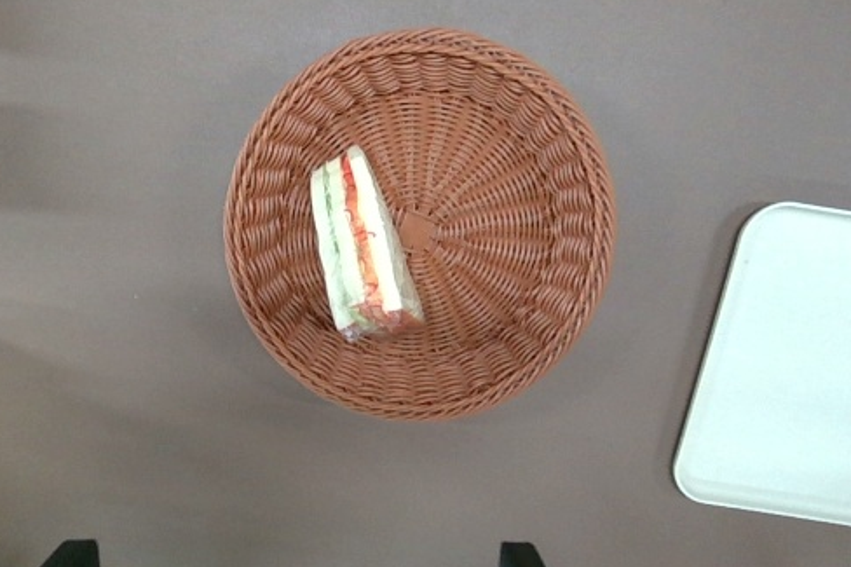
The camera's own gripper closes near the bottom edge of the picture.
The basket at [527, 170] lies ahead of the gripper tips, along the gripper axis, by 39.4 cm.
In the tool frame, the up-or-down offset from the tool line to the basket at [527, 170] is 11.9 cm up.
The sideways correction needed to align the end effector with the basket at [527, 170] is 15.0 cm to the right.
